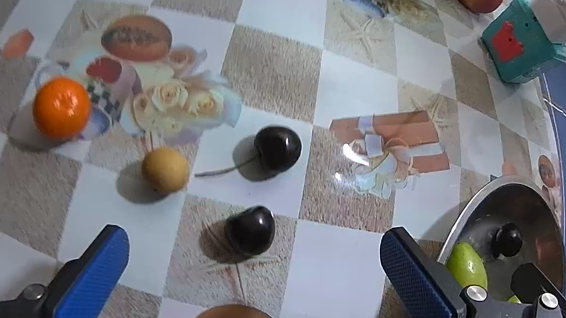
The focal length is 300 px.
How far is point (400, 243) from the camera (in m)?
0.09
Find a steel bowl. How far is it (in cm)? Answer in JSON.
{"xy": [508, 200], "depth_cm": 18.4}
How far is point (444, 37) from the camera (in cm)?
25.3
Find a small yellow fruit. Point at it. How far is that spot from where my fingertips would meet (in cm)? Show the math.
Where the fingertips would meet: at (251, 217), depth ≈ 13.1 cm
Small yellow fruit: at (165, 169), depth ≈ 14.9 cm
Ahead = object depth − fingertip depth = 14.9 − 13.1 = 1.8 cm
Right of the fingertips ≈ -4.3 cm
Down from the fingertips ≈ -1.9 cm
Distance = √(ahead² + right² + down²) = √(1.8² + (-4.3)² + (-1.9)²) = 5.0 cm
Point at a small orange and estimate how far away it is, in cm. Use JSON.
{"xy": [61, 106], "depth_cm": 14.3}
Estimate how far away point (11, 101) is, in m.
0.17
